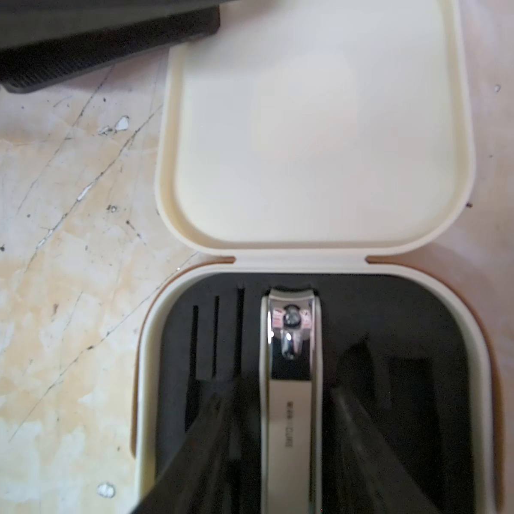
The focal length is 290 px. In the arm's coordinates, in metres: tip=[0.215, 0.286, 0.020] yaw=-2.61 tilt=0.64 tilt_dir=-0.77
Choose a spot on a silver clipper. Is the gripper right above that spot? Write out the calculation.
Silver clipper: at (292, 347)
Going straight down, the gripper lands at: (276, 418)
Gap right in the picture ~ 0.006 m
Gap up in the picture ~ 0.022 m
Picture right, in the arm's axes = (cos(yaw), sin(yaw)) = (cos(-2.61), sin(-2.61)) = (-0.862, -0.507)
Picture up, in the arm's axes = (-sin(yaw), cos(yaw)) = (0.507, -0.862)
Move = gap right * picture right + gap up * picture up = 0.006 * (-0.862, -0.507) + 0.022 * (0.507, -0.862) = (0.006, -0.022) m
New position = tip + move = (0.215, 0.286) + (0.006, -0.022) = (0.221, 0.264) m
Length of the move = sqrt(0.006**2 + (-0.022)**2) = 0.023 m
Lined up (within 0.02 m)? 0.023 >= 0.02, so no
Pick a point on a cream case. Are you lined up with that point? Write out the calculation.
Cream case: at (480, 379)
Going straight down, the gripper lands at: (276, 418)
Gap right in the picture ~ 0.066 m
Gap up in the picture ~ 0.012 m
Picture right, in the arm's axes = (cos(yaw), sin(yaw)) = (cos(-2.61), sin(-2.61)) = (-0.862, -0.507)
Picture up, in the arm's axes = (-sin(yaw), cos(yaw)) = (0.507, -0.862)
Move = gap right * picture right + gap up * picture up = 0.066 * (-0.862, -0.507) + 0.012 * (0.507, -0.862) = (-0.051, -0.044) m
New position = tip + move = (0.215, 0.286) + (-0.051, -0.044) = (0.164, 0.242) m
Length of the move = sqrt((-0.051)**2 + (-0.044)**2) = 0.067 m
Lined up (within 0.02 m)? 0.067 >= 0.02, so no
